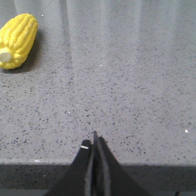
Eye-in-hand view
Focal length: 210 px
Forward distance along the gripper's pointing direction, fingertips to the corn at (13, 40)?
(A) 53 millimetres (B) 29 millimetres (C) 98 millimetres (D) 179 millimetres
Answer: D
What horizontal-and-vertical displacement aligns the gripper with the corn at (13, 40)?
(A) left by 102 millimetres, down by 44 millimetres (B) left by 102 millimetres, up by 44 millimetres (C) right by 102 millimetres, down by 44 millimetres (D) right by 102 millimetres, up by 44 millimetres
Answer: B
